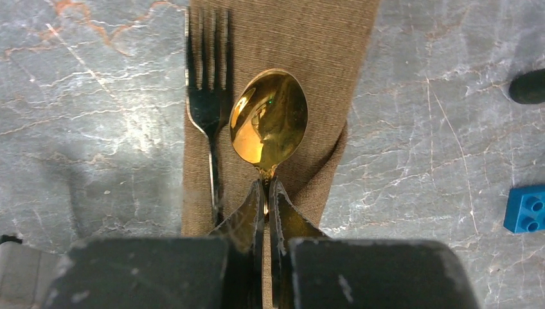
what's the forward distance to the black fork from the fingertips along the tool axis
Use cm. No need to be exact.
4cm.

How far do the arm's fingertips sit from the spoon in cm? No need to be exact.
4cm.

Which way should the end effector shift to line up with the black fork, left or right?
Left.

